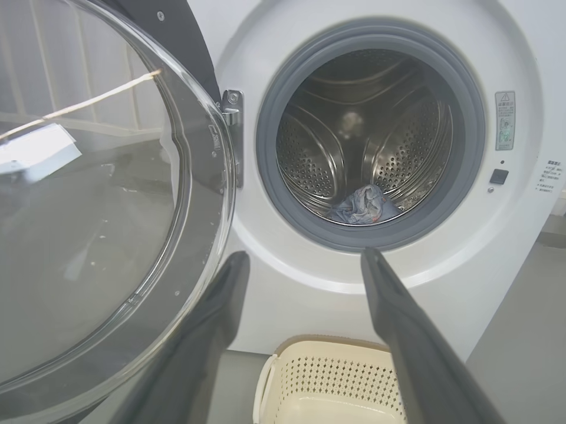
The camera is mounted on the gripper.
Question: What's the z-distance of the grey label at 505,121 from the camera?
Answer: ~34.4 centimeters.

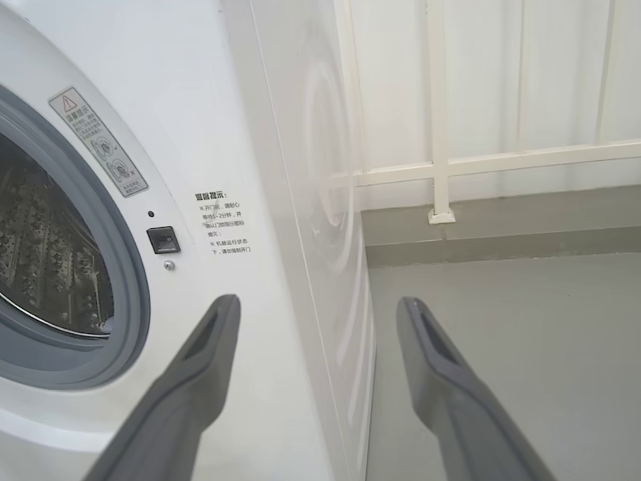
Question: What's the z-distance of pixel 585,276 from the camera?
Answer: ~85.7 centimeters.

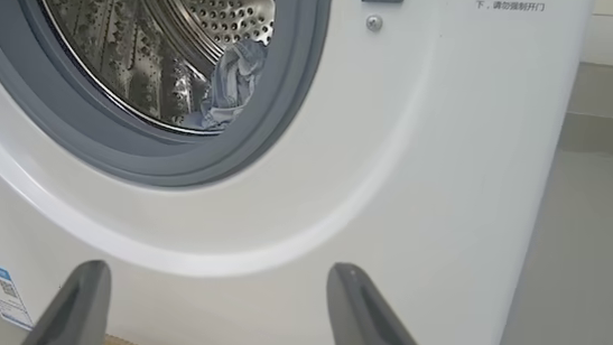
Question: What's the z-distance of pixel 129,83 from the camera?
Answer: ~53.4 centimeters.

